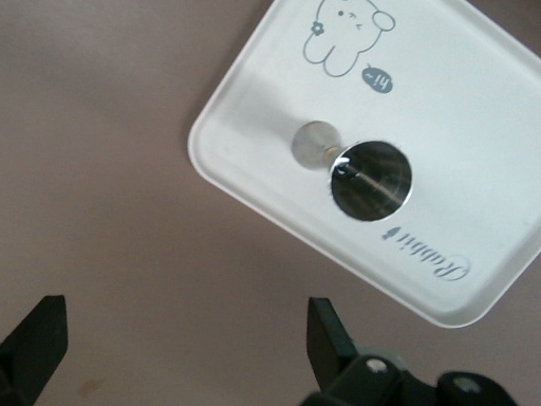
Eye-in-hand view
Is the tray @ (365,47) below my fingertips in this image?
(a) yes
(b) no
(b)
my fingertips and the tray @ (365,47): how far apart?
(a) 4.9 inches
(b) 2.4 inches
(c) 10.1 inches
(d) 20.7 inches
(c)
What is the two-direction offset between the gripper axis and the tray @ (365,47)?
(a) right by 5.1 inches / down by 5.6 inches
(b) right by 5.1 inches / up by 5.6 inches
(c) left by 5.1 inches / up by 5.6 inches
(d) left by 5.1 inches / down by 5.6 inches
(b)
